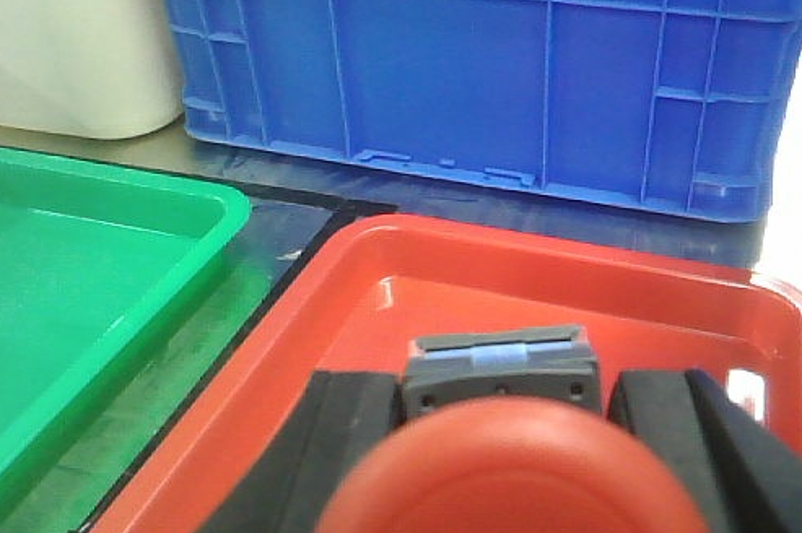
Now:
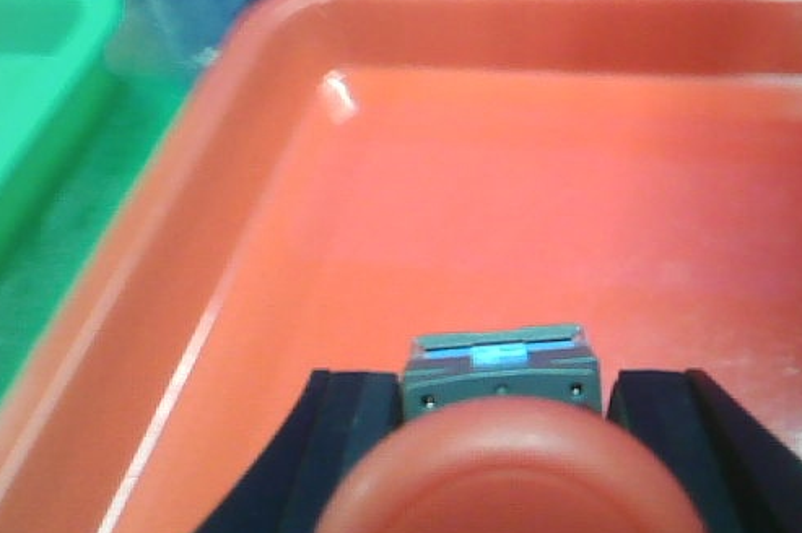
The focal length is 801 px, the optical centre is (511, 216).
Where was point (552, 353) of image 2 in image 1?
moved
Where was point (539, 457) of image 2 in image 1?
moved
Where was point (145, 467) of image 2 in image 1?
hidden
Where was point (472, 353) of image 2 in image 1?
moved
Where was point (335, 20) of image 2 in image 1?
[394, 244]
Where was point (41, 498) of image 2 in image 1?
[178, 503]
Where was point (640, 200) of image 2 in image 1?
hidden
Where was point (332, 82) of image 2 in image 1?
[383, 282]
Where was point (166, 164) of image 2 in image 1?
[280, 314]
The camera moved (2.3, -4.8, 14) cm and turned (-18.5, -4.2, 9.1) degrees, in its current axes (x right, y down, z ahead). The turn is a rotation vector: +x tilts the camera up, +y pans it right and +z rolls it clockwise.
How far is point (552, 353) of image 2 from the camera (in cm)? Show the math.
In image 1: it moved, so can't triangulate
Estimated depth ~ 12.4 cm
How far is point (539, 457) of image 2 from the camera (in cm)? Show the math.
In image 1: it moved, so can't triangulate
Estimated depth ~ 7.3 cm
